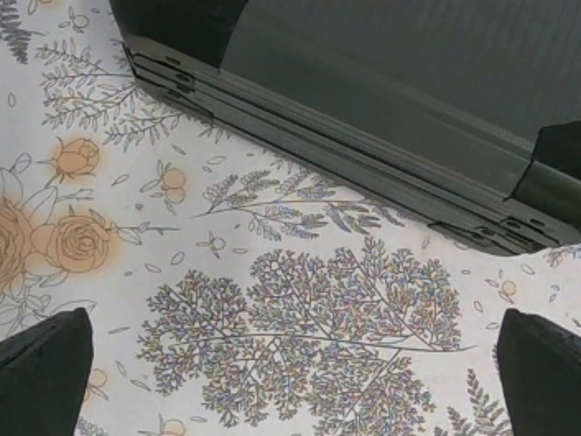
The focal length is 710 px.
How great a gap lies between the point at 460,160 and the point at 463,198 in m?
0.033

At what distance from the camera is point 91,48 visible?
33.6 centimetres

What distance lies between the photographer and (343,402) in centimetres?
33.4

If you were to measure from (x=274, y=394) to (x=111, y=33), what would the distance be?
0.186m

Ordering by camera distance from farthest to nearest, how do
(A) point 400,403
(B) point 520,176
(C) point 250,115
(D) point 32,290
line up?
(A) point 400,403
(D) point 32,290
(C) point 250,115
(B) point 520,176

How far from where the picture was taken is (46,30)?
33.4cm

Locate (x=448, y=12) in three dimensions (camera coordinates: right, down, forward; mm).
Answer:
(56, -73, 251)

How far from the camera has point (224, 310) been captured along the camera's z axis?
13.02 inches

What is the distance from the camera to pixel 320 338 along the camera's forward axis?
0.336m

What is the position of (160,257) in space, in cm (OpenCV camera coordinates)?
(-6.0, 1.8, 32.9)

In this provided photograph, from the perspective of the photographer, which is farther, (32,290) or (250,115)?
(32,290)

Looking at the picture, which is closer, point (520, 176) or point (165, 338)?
point (520, 176)

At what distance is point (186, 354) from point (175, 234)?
56mm

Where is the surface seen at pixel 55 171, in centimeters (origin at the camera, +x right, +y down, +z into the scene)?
(-10.7, -2.1, 32.6)

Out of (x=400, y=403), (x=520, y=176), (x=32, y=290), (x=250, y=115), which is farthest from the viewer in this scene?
(x=400, y=403)

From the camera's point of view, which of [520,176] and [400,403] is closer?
[520,176]

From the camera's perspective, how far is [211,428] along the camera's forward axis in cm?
32.3

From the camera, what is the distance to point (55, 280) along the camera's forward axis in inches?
12.61

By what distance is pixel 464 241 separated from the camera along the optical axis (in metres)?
0.344

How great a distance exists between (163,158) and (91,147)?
1.31 inches

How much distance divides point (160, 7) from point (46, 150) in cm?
11.4

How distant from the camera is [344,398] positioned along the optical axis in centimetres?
33.4

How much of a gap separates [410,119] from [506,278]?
0.468 ft
